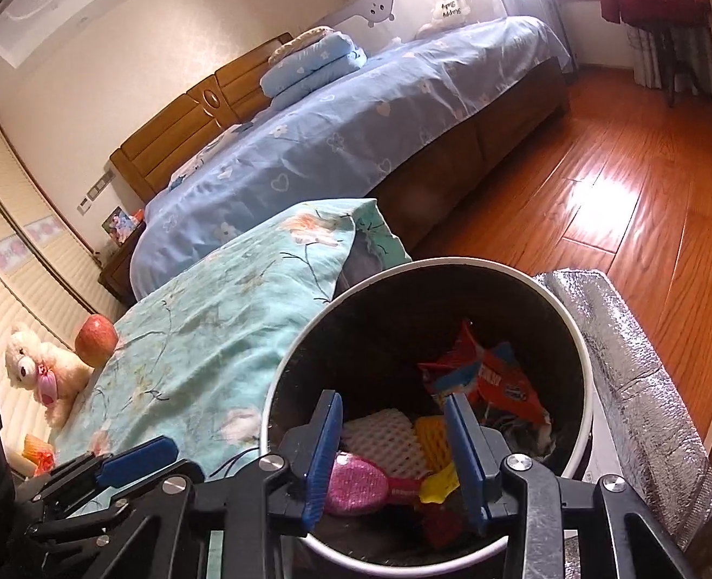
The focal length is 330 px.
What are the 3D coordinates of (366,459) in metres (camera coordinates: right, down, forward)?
(0.006, 0.115, 0.206)

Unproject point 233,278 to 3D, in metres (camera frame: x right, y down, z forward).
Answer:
(-0.132, -0.013, 0.344)

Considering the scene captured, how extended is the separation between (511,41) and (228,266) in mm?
1204

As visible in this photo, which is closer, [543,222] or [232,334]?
[232,334]

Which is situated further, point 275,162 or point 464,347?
point 275,162

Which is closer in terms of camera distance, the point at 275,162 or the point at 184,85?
the point at 275,162

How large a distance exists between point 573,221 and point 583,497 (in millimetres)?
935

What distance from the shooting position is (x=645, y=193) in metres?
0.695

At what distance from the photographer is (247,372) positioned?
222mm

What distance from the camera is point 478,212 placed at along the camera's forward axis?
98.6cm

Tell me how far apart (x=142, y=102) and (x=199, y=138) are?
619 millimetres

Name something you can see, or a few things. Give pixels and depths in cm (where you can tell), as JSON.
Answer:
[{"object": "pink foam wrapper", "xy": [360, 484], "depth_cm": 18.8}, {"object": "white foam net", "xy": [381, 435]}, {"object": "red-orange snack packet", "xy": [501, 381], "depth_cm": 20.7}, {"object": "teddy bear", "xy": [38, 376]}, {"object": "trash bin", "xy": [371, 321], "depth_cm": 25.8}, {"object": "apple", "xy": [96, 340]}]

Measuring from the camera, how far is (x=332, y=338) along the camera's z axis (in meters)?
0.252

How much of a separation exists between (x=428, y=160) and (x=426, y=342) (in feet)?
2.305

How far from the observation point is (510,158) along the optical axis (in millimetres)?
1110

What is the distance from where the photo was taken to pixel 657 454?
208 mm

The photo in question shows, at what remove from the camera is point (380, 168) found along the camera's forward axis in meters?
0.748

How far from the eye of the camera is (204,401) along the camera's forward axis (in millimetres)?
227
